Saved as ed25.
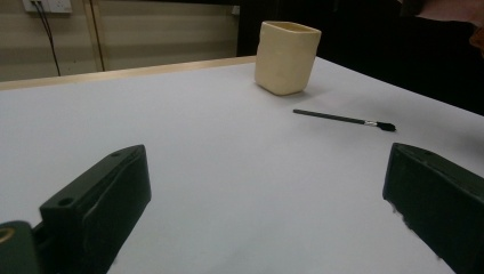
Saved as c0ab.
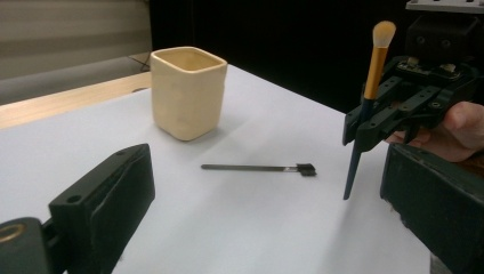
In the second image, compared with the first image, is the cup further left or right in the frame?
left

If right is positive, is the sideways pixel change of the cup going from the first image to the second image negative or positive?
negative

